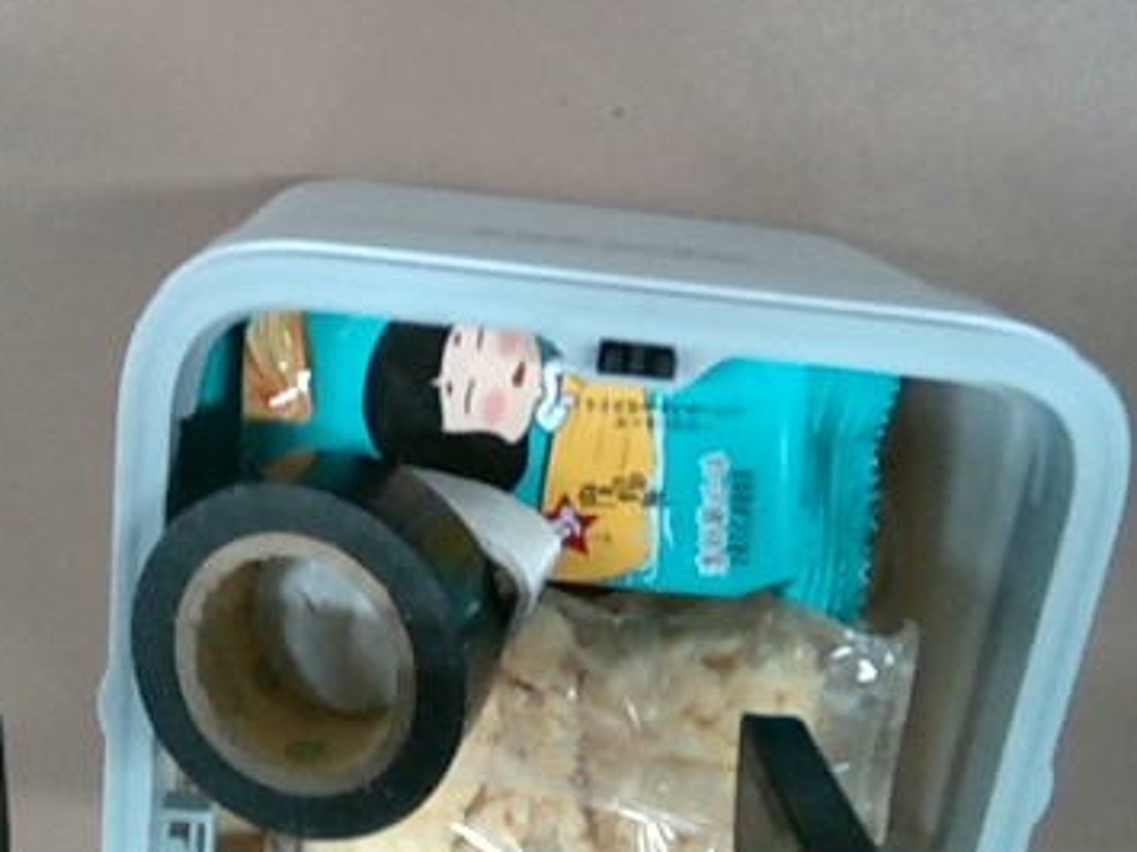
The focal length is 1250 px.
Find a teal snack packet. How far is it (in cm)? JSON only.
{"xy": [728, 485], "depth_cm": 19.1}
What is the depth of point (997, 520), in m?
0.19
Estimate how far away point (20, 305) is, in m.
0.30
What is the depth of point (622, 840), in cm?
19.9
